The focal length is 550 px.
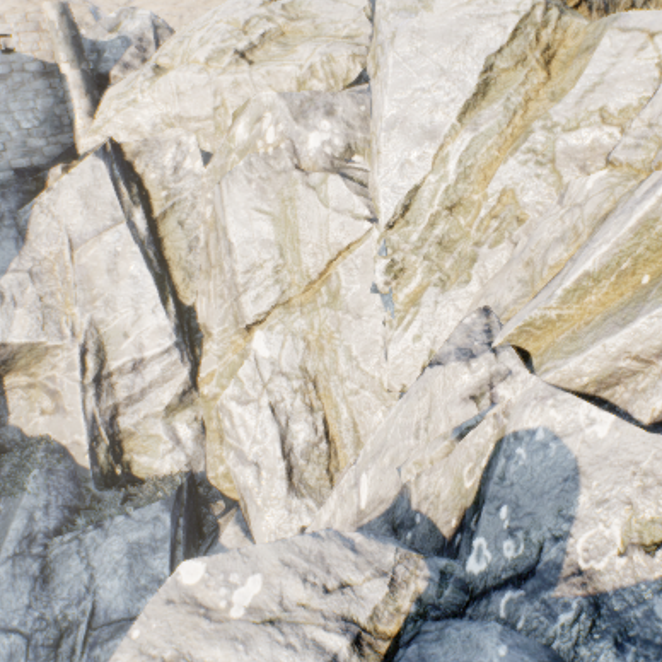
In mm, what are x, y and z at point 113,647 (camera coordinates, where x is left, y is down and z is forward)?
(6203, 9137, 18067)

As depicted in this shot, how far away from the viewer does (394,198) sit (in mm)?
14116

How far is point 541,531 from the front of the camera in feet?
21.8

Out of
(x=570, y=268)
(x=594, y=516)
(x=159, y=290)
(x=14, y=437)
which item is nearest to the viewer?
(x=594, y=516)

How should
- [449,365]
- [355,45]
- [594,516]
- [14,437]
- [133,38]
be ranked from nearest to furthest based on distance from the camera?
[594,516] < [449,365] < [355,45] < [14,437] < [133,38]

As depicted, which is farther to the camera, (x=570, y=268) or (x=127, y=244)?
(x=127, y=244)

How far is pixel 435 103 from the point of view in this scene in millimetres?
14116

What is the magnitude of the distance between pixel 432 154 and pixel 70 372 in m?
15.8

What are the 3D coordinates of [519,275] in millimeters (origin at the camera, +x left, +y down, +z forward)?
(-4125, -1222, 11408)

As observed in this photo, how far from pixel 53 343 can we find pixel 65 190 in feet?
19.9

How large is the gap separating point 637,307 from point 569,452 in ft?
7.64

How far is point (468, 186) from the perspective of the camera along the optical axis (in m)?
13.6

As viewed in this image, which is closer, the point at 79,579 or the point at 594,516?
the point at 594,516

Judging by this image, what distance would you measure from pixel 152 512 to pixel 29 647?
4.84 m

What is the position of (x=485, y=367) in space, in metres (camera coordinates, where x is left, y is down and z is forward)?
(-2.70, 0.61, 9.29)

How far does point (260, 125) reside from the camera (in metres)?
18.6

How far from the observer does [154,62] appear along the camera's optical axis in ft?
75.8

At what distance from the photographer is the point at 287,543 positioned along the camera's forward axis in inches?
326

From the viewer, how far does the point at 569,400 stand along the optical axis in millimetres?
7402

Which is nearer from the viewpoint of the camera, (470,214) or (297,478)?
(470,214)

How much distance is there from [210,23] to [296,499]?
1958 centimetres

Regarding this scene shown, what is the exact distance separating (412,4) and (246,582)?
1668 centimetres

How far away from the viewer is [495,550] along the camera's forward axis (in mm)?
7097
